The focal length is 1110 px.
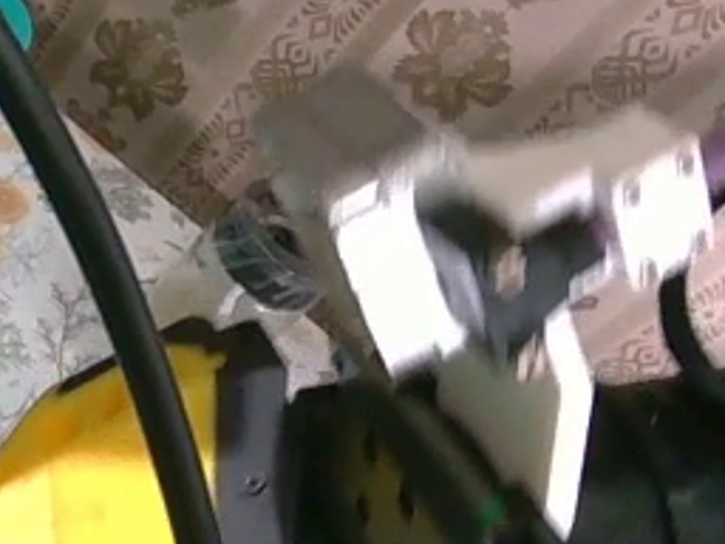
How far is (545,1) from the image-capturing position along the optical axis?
605 millimetres

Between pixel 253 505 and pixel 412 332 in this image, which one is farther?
pixel 253 505

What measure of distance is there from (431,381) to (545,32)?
1.403 feet

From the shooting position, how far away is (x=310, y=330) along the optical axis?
666 mm

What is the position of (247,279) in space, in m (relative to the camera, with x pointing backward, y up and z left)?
(-0.510, -0.004, 0.054)

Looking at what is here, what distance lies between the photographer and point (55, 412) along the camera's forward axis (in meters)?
0.231

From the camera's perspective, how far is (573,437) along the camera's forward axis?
0.195 metres

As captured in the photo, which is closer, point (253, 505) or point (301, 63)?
point (253, 505)

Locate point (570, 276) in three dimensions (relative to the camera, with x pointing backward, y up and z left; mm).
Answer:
(-176, -1, -32)

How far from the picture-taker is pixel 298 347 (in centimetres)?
65.1

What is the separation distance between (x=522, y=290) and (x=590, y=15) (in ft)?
1.506

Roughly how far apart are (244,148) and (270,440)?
472 mm

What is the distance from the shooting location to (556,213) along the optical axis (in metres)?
0.170

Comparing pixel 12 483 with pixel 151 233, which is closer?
pixel 12 483

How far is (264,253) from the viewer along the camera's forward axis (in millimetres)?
504

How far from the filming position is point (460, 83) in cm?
64.0

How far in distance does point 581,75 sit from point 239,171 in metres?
0.216
